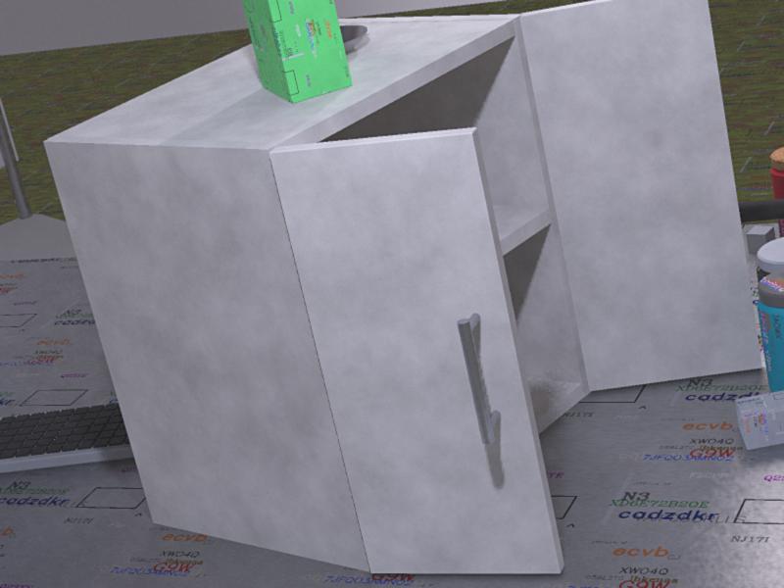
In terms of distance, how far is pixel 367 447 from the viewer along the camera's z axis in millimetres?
1648

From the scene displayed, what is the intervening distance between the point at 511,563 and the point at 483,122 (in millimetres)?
485

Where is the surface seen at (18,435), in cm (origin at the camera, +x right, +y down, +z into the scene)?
(-43.5, 16.5, 214.5)

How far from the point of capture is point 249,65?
187.1cm

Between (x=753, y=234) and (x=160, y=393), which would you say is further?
(x=753, y=234)

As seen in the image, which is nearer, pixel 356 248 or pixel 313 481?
pixel 356 248

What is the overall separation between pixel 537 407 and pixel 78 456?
0.526 meters

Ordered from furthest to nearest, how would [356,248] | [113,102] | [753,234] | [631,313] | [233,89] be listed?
1. [113,102]
2. [753,234]
3. [631,313]
4. [233,89]
5. [356,248]

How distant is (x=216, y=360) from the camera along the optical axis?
5.662 feet

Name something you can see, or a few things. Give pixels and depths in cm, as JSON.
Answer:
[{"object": "block", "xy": [759, 237], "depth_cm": 222.5}]

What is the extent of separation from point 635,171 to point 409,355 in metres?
0.401

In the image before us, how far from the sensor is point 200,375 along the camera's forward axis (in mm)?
1750

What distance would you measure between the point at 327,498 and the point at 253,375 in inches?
5.22

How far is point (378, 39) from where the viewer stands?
1857 mm

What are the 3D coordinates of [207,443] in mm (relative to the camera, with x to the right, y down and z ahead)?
(-179, 145, 1787)

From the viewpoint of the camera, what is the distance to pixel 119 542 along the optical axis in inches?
73.85

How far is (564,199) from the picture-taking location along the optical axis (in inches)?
74.39

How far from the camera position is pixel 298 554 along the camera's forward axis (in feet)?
5.805
